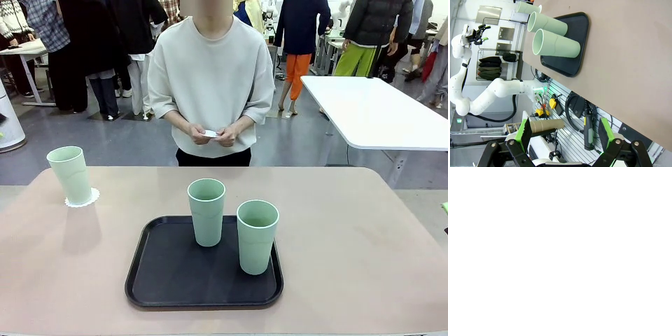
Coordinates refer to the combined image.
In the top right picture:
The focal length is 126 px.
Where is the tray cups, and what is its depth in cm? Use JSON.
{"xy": [554, 43], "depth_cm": 37.9}
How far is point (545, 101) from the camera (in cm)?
96.6
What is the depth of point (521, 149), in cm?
8.9
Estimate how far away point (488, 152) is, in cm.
8.2
